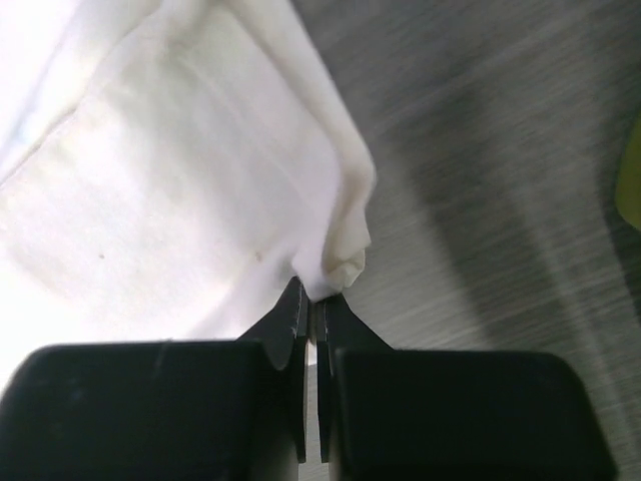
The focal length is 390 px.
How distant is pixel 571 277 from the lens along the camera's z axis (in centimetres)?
14.9

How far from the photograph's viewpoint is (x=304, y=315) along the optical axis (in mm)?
103

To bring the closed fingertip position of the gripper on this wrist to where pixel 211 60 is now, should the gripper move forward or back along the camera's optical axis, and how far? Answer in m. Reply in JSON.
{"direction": "back", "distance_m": 0.020}

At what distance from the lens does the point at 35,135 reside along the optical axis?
0.146 meters

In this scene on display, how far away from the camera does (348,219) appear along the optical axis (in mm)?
146

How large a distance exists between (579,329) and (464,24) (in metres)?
0.125

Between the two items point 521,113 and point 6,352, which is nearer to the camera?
point 521,113

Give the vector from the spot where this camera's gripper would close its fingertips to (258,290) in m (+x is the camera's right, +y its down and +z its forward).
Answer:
(-0.023, 0.002, 0.011)

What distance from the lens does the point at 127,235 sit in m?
0.158

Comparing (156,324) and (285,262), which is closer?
(285,262)

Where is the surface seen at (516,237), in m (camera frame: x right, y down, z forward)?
(0.072, -0.001, 0.145)

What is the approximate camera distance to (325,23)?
12.3 cm

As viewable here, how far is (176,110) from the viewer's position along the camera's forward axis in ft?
0.447

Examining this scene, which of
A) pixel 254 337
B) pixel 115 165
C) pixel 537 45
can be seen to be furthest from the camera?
pixel 115 165

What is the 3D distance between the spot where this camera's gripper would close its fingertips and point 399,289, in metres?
0.035

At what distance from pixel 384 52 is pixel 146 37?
7.8cm

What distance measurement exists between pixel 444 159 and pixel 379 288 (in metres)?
0.056

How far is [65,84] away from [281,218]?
0.090m

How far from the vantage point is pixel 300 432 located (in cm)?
7.1

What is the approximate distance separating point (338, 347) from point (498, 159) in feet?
0.305

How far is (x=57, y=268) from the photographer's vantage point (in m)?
0.166

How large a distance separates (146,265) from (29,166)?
57mm

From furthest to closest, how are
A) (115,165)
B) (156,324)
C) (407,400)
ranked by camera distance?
(156,324) > (115,165) > (407,400)

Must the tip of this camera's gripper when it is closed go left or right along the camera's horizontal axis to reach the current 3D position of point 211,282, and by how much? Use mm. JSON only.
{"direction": "left", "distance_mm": 43}

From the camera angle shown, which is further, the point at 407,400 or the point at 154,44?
the point at 154,44

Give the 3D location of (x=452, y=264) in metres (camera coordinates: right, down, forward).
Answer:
(0.050, 0.009, 0.151)

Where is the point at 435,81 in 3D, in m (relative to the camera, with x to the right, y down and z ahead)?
(0.037, -0.051, 0.126)
